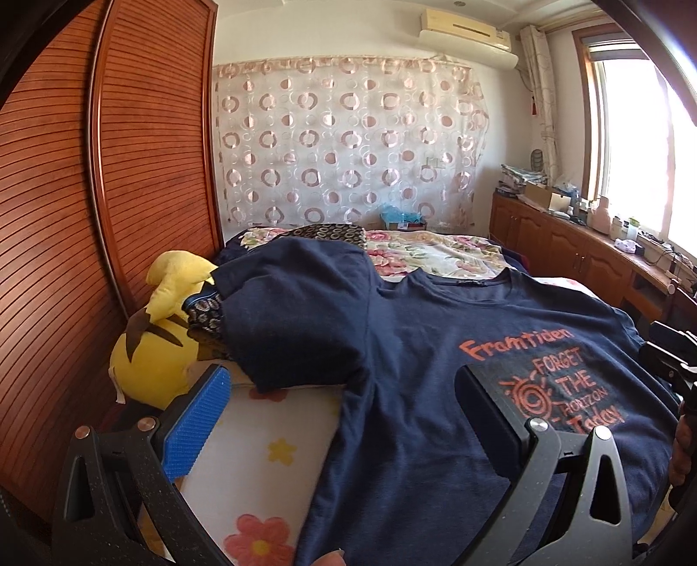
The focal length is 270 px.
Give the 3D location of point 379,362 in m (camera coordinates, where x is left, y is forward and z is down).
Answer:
(-0.036, 0.265, 0.070)

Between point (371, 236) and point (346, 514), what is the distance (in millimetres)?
1373

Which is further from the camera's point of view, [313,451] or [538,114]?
[538,114]

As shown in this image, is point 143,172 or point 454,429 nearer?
point 454,429

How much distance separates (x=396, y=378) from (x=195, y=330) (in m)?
0.205

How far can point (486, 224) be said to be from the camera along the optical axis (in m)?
2.093

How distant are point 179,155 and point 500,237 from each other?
2270 mm

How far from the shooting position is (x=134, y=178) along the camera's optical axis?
0.579m

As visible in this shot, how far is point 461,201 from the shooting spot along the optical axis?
1.987 m

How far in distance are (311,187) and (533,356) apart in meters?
1.974

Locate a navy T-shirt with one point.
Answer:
(418, 362)

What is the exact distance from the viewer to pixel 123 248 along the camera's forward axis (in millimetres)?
578

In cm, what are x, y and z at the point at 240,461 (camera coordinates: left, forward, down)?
(8.5, 18.0, 13.9)

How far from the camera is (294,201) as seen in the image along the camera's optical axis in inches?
78.97

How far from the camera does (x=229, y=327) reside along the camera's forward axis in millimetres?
226

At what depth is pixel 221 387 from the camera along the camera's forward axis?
0.103 meters

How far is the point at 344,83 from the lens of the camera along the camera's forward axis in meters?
1.562

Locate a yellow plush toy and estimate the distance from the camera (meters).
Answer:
(161, 340), 0.397 meters

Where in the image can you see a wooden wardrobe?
(109, 196)

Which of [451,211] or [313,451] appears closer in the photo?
[313,451]
